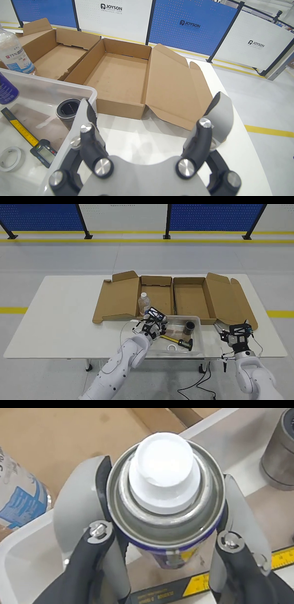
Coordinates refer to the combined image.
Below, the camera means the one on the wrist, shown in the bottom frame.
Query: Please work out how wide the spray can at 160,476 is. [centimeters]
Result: 5.0 cm.
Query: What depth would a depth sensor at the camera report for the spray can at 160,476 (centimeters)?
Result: 8.6 cm.
